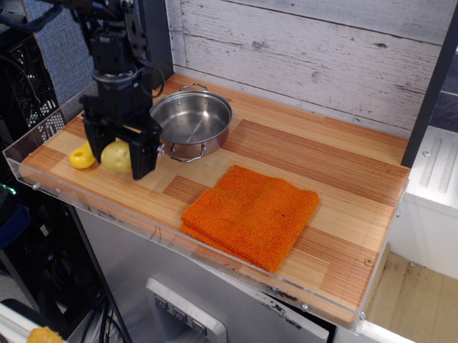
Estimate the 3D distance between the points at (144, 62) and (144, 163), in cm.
10.0
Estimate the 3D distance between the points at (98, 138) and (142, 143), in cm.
6.7
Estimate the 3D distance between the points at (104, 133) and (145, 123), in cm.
6.8
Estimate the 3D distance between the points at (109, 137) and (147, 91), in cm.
7.4
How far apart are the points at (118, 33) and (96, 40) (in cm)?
1.9
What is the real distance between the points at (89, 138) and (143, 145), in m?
0.073
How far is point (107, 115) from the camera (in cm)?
41.8
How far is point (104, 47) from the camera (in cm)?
37.2
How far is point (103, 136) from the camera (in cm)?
45.9
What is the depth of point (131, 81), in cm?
40.1
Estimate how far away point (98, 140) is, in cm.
45.2
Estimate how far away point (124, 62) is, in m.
0.382
